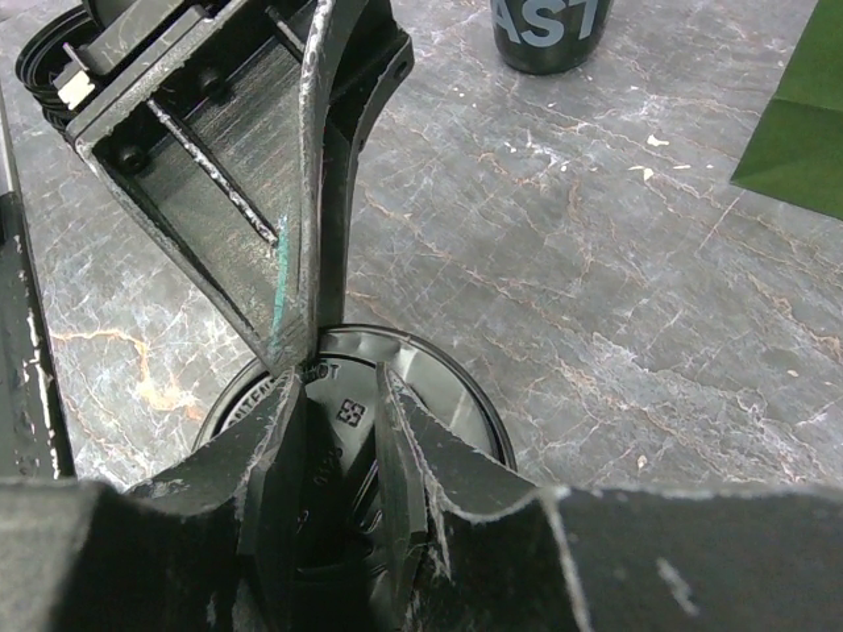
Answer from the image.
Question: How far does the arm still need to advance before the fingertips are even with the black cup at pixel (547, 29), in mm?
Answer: 253

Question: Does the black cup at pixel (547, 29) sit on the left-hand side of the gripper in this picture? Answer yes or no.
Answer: No.

